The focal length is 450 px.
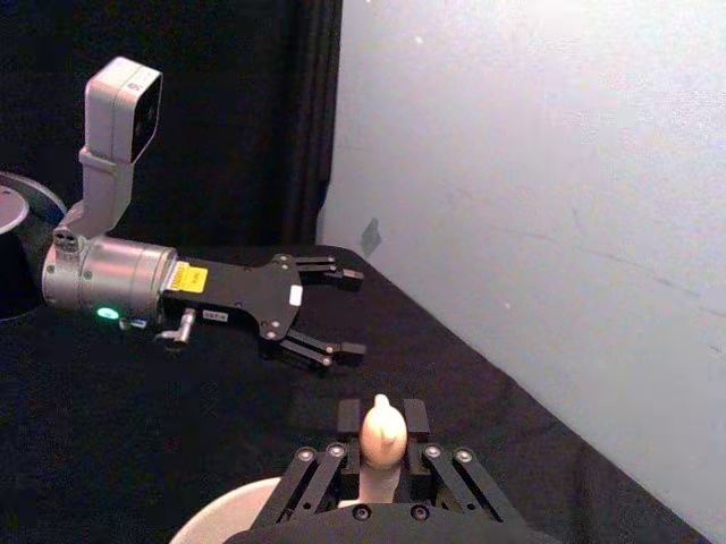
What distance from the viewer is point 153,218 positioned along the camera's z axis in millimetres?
853

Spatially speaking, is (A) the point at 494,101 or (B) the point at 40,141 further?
(B) the point at 40,141

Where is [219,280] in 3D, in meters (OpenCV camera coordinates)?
(-0.105, 0.006, 0.331)

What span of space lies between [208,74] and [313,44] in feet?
0.672

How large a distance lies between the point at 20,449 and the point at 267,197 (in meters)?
0.688

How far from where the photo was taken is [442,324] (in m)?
0.628

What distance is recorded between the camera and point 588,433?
44.3cm

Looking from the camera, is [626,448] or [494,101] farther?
[494,101]

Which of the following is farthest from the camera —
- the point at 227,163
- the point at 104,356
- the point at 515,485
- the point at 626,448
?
the point at 227,163

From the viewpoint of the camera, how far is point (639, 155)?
387 mm

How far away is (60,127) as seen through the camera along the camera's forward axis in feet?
2.400

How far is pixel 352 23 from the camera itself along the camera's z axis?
82.1 centimetres

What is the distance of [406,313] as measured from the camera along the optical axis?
2.100 feet

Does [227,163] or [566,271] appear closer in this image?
[566,271]

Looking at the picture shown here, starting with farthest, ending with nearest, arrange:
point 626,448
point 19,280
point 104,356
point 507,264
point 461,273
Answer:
1. point 461,273
2. point 507,264
3. point 104,356
4. point 626,448
5. point 19,280

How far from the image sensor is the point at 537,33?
472mm

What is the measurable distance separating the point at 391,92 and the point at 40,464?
652mm

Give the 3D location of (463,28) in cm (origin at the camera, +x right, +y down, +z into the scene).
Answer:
(13.2, -31.3, 56.9)

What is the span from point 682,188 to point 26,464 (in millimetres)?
541

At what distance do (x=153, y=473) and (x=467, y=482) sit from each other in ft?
0.933

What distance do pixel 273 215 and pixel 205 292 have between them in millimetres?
665

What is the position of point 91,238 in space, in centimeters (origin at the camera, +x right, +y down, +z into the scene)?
(-17.3, -2.2, 28.5)

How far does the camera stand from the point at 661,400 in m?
0.380
